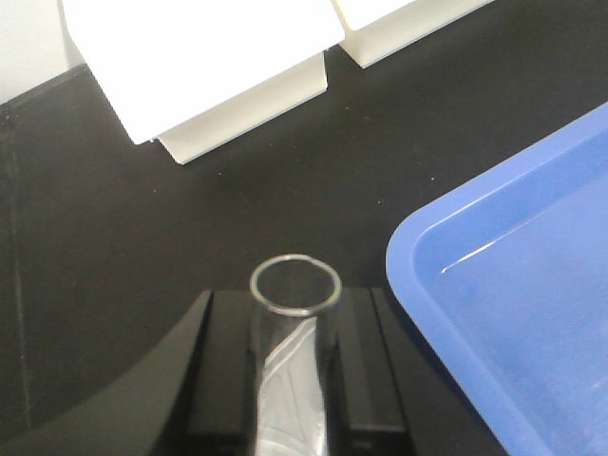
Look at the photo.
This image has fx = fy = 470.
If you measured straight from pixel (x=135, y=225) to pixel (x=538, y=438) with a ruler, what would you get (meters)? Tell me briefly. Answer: My estimate is 0.269 m.
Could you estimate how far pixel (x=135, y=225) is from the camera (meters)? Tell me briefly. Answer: About 0.335 m.
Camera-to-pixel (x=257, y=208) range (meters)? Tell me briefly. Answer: 0.314 m.
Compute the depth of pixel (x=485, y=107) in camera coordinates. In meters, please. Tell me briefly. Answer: The camera is 0.317 m from pixel (x=485, y=107).
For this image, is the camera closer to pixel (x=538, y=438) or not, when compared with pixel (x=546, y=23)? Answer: Yep
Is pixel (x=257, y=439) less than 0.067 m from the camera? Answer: Nope
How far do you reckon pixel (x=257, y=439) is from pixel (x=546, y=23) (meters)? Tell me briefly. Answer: ~0.369 m
